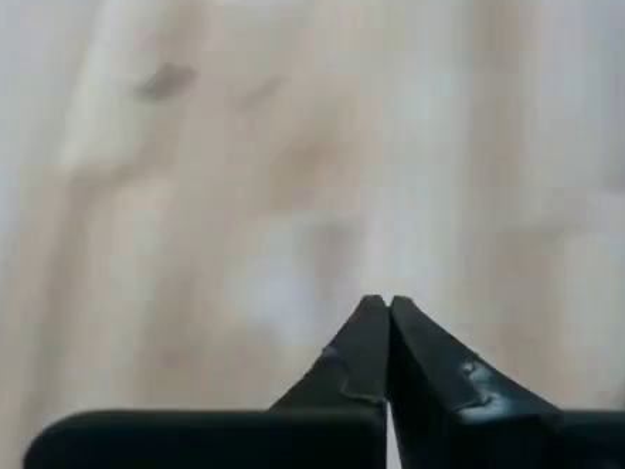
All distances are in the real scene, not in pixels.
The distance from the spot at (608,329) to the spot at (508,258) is 6.9 cm.
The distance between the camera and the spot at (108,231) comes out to 18.0 cm.
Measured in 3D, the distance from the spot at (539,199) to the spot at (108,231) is 20.1 cm.
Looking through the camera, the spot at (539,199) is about 22.8 cm away.
